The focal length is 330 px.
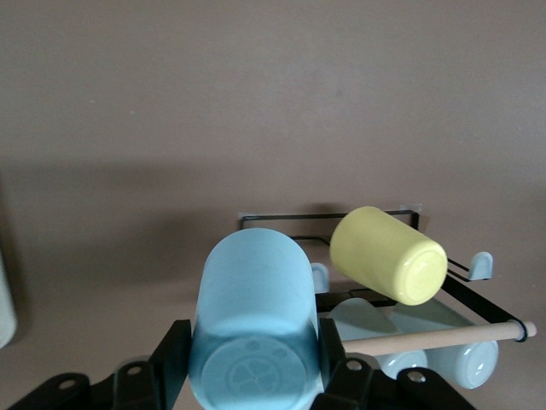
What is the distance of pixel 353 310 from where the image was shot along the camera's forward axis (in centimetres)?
35.1

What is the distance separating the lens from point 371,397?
104mm

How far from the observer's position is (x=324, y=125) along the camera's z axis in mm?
389

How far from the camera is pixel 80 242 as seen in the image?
0.363 meters

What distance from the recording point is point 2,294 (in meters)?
0.353

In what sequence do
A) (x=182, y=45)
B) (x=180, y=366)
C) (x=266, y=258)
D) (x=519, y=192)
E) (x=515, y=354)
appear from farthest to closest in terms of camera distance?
(x=515, y=354), (x=519, y=192), (x=182, y=45), (x=266, y=258), (x=180, y=366)

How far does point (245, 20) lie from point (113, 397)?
0.354m

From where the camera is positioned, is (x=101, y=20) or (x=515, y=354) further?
(x=515, y=354)

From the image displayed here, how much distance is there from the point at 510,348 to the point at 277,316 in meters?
0.599

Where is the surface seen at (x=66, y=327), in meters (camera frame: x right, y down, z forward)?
(-0.243, 0.138, 0.382)

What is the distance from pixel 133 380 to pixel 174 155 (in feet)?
0.941

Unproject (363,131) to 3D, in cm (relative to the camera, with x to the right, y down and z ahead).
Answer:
(10.7, -9.3, 40.2)

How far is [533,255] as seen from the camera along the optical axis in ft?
1.656

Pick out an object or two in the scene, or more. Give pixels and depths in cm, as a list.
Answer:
- light blue cup (253,332): 13.0 cm

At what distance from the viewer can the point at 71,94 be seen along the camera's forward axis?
1.076 ft

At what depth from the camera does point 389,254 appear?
0.278 m

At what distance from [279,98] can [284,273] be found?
25.6 cm

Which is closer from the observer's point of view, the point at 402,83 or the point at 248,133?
the point at 248,133
